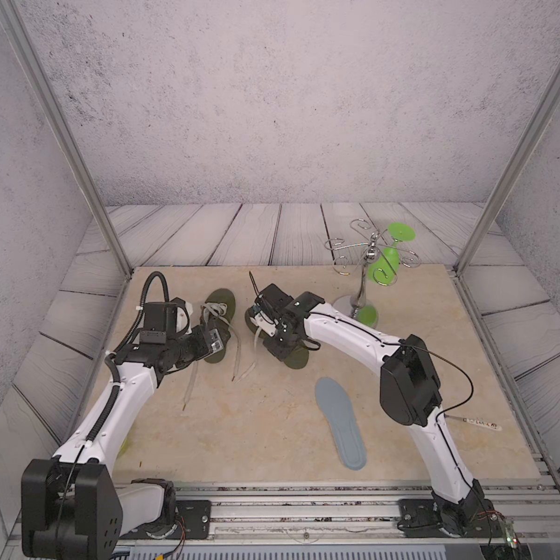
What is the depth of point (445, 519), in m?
0.660
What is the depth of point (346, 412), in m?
0.907
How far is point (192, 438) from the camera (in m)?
0.866
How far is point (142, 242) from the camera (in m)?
1.186
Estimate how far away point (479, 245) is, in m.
1.163
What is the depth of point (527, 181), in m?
0.947
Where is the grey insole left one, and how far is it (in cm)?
(336, 405), 92.2 cm
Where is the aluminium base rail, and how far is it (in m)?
(289, 514), 0.761 m
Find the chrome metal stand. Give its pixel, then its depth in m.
(366, 247), 0.883 m
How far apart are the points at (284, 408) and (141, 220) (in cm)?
72.9
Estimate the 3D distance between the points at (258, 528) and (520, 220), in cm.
102.3
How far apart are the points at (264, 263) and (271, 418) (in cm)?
55.9
